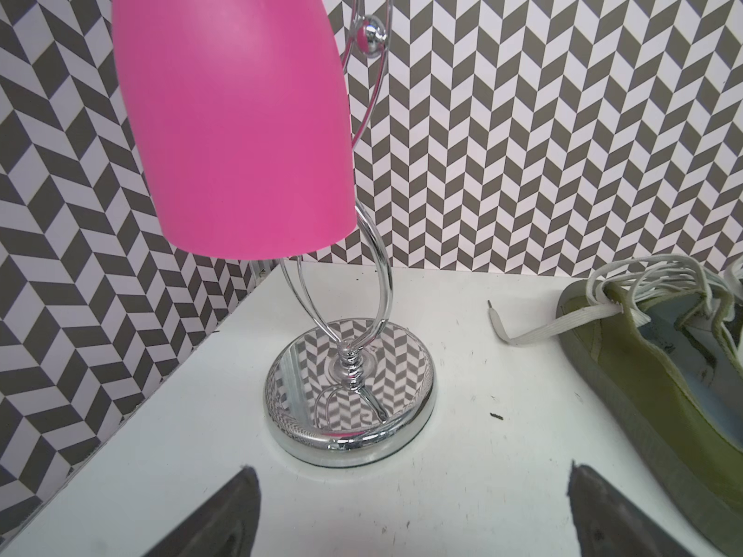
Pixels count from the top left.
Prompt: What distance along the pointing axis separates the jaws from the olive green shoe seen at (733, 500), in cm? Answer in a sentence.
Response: Looking down the gripper's axis, the fingertips are behind the olive green shoe seen at (733, 500) by 4.8 cm.

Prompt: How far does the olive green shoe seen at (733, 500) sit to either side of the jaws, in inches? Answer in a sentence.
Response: To line the gripper up with the olive green shoe seen at (733, 500), it needs to move 8.1 in to the right.

